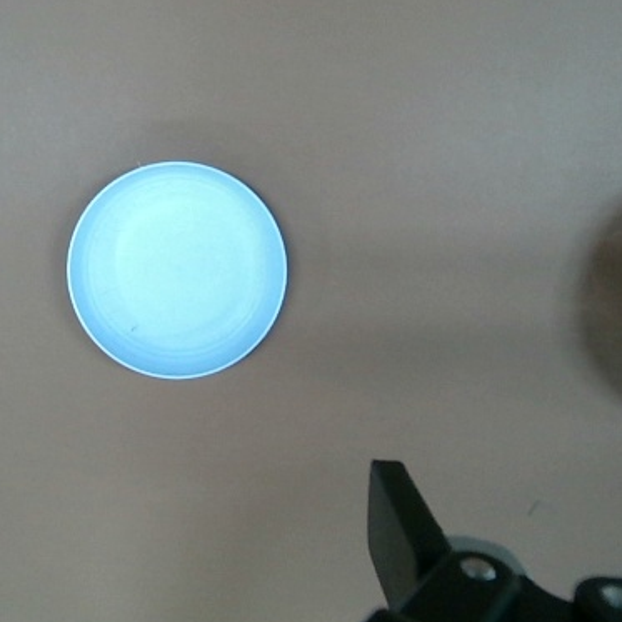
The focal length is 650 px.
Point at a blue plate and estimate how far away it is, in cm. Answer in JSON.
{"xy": [175, 272], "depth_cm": 60.5}
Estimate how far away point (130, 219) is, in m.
0.60
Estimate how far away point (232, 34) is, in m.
0.59
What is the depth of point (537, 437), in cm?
64.1
